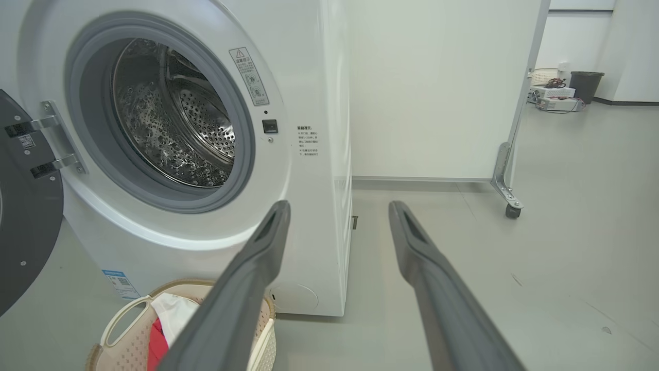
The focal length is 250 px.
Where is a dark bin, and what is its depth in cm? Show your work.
Position in the image: (587, 84)
Edges: (569, 85), (596, 88)
Span in pixels = √((596 − 569)² + (88 − 85)²) = 27 px
True span ≈ 22.1 cm
Distance from the camera = focal length × true span ÷ span in pixels = 250 × 22.1 ÷ 27 = 204.6 cm
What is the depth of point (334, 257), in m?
0.454
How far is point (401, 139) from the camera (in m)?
0.939
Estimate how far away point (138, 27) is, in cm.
31.5
